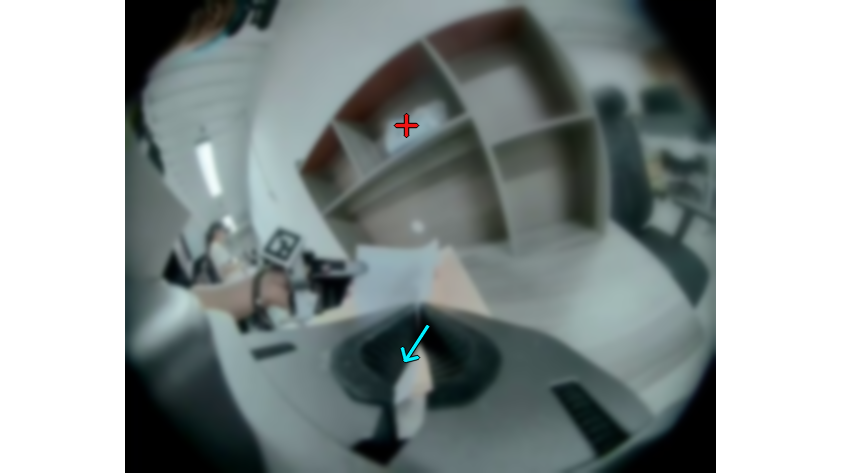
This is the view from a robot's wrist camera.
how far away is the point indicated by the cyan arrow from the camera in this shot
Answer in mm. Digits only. 83
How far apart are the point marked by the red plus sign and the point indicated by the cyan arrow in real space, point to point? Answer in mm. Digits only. 422
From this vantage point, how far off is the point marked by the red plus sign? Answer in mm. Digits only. 290
